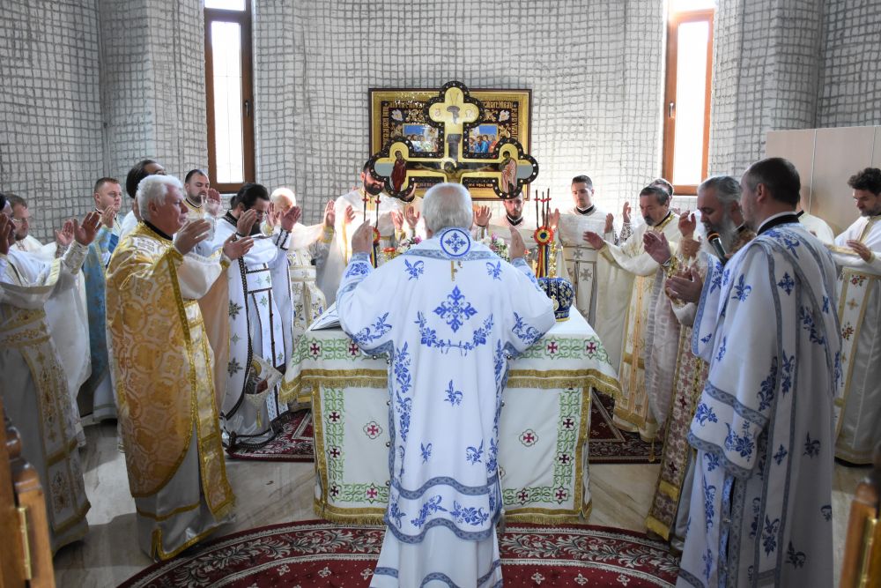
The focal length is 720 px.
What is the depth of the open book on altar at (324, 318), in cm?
412.9
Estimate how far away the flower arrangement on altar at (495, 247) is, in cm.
494.5
